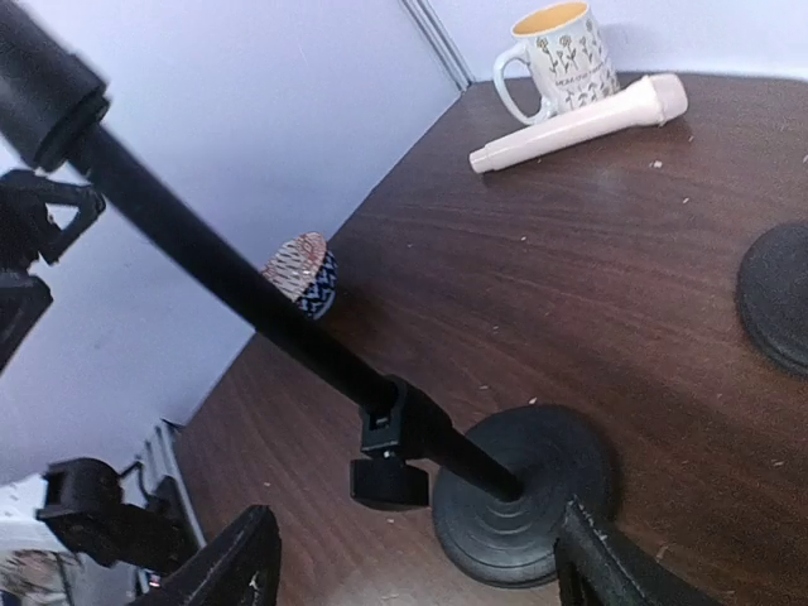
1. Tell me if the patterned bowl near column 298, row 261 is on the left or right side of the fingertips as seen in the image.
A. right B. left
B.
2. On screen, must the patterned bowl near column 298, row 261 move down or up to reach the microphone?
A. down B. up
B.
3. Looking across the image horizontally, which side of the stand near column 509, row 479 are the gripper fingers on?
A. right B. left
B.
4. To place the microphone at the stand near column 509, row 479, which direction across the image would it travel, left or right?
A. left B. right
A.
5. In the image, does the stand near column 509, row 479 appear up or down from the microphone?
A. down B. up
A.
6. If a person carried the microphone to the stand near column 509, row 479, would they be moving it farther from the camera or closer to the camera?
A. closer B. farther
A.
